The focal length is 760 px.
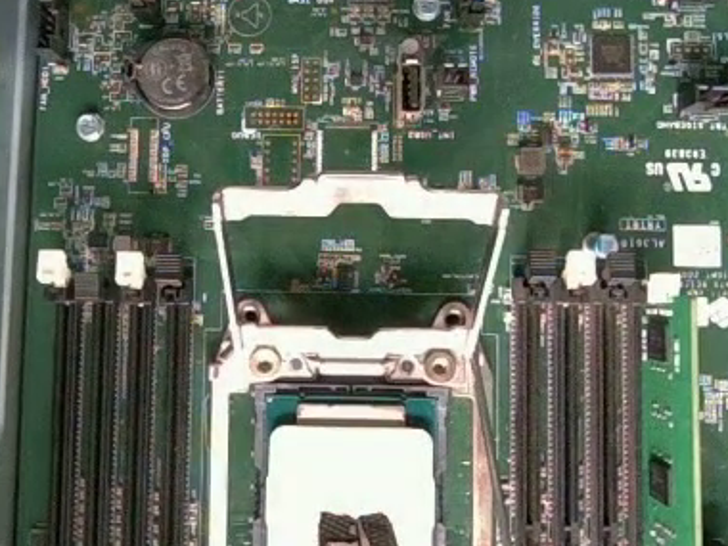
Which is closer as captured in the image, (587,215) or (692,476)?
(692,476)

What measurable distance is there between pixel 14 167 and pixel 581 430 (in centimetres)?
16.8

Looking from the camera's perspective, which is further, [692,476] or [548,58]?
[548,58]

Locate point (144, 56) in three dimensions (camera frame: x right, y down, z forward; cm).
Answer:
(-6.0, -5.9, 20.1)

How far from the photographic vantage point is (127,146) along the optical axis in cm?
20.7

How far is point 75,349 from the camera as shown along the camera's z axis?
0.656ft

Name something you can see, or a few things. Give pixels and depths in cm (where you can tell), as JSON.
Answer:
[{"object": "cpu cover", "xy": [359, 202]}, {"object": "green motherboard", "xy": [617, 138], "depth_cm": 21.2}]

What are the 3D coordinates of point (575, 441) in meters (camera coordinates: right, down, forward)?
(0.055, 0.044, 0.206)

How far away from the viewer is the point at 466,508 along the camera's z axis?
0.681 ft

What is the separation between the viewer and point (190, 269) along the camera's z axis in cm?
20.4

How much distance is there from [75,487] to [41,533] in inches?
0.60

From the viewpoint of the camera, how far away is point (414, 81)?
0.656 feet

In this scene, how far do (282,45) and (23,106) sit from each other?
7.4 cm

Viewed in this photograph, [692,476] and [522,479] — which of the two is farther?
[522,479]

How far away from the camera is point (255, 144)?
0.209 m

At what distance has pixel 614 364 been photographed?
20.7cm

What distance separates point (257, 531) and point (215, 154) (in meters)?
0.102

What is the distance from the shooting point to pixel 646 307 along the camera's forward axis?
20.1 centimetres
